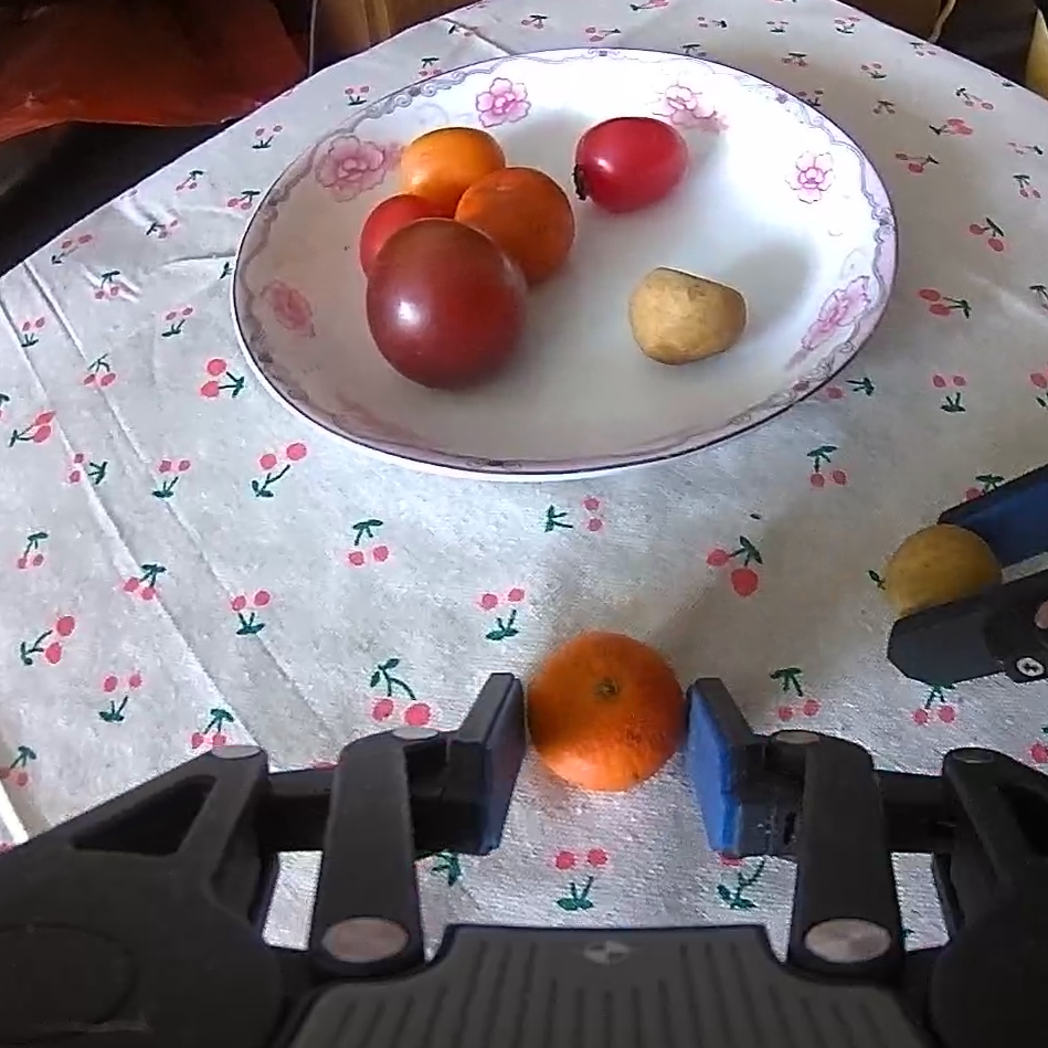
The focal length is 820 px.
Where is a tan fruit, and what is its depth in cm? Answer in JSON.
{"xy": [685, 316], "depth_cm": 19.5}
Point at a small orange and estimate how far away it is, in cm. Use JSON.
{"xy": [605, 711], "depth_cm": 14.5}
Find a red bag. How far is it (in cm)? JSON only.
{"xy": [48, 71], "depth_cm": 27.8}
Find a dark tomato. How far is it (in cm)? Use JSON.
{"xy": [445, 303], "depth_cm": 18.5}
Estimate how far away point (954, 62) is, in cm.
30.5
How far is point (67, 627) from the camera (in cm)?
18.0
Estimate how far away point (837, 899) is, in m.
0.065
